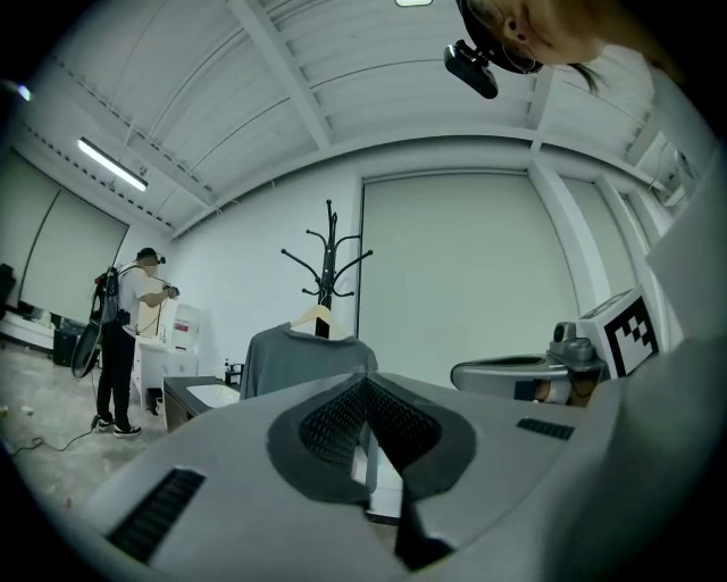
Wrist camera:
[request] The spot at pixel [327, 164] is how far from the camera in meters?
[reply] About 1.57 m.
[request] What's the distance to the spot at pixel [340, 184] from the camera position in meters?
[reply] About 1.40 m.
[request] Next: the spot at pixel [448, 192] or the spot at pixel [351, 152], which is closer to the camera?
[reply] The spot at pixel [448, 192].
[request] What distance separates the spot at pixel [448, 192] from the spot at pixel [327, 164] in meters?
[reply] About 1.26 m.
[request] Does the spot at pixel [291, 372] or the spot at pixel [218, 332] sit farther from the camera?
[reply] The spot at pixel [218, 332].
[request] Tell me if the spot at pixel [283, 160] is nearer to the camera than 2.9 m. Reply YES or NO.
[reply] YES.
